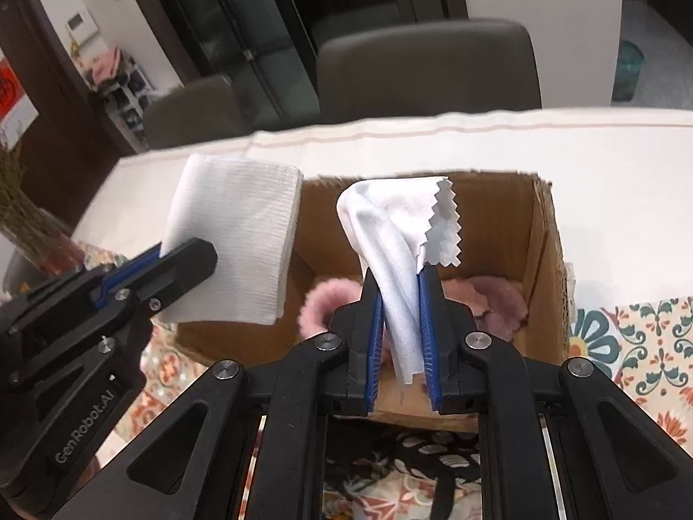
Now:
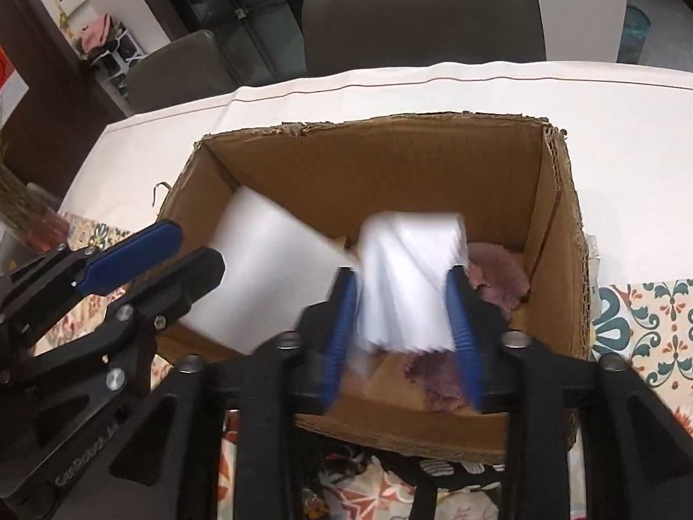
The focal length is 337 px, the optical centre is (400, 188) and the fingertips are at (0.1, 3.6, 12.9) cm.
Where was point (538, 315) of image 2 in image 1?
[535, 335]
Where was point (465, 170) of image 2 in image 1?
[471, 216]
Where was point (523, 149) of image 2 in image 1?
[518, 198]
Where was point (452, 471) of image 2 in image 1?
[468, 463]
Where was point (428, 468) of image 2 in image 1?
[447, 461]
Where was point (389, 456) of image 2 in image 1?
[413, 455]
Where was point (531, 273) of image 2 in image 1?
[529, 299]
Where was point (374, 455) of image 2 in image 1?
[398, 458]
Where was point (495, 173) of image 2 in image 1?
[496, 218]
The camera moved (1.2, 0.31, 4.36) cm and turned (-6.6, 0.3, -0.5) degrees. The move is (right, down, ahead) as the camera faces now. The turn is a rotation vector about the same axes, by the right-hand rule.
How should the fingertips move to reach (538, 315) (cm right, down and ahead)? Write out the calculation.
In image 1: (535, 335)
Lens distortion: too large to triangulate
Depth by eye ≈ 17.5 cm
Right of the camera ≈ 8.1 cm
Down from the camera ≈ 7.4 cm
Offset = (right, down, depth) - fingertips = (8.1, 7.4, 17.5) - (0.1, 3.6, 12.9) = (8.0, 3.8, 4.6) cm
Would the fingertips close on that exact spot? no
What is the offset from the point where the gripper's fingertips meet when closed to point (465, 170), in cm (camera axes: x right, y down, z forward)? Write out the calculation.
In image 1: (471, 216)
Lens distortion: small
Corrected for the turn = (471, 216) rotated by (6.6, -0.3, 0.5) degrees = (469, 178)
Disparity in y = 178 - 170 = 8 px, too small to triangulate
Depth by eye ≈ 19.2 cm
Right of the camera = (x - centre x) * depth / focal length = (465 - 400) * 19.2 / 337 = 3.7 cm
Down from the camera = (y - centre y) * depth / focal length = (170 - 188) * 19.2 / 337 = -1.0 cm
Offset = (right, down, depth) - fingertips = (3.7, -1.0, 19.2) - (0.1, 3.6, 12.9) = (3.6, -4.6, 6.3) cm
Would the fingertips close on that exact spot? no
